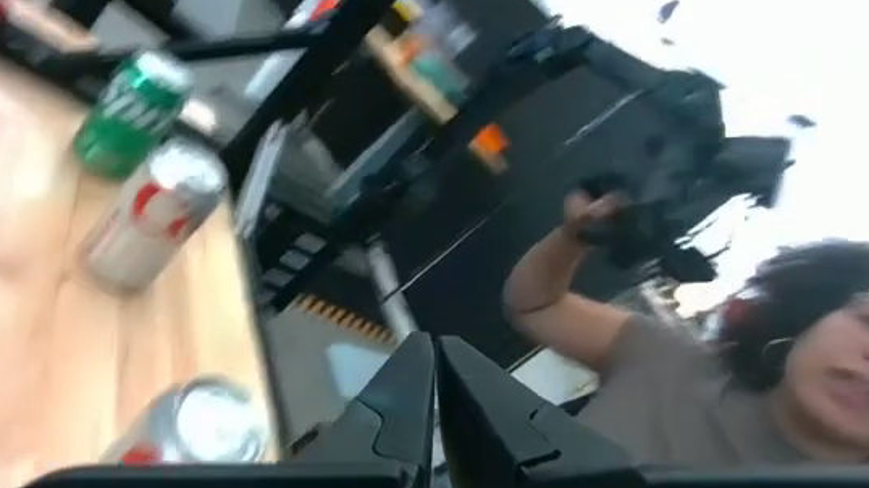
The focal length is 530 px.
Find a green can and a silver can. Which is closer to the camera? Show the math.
Green can: at (144, 97), depth ≈ 47.6 cm
Silver can: at (173, 193), depth ≈ 39.2 cm
Compare the depths: 39.2 < 47.6
Closer: silver can
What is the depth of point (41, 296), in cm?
38.0
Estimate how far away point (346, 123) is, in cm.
342.2
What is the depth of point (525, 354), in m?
2.436
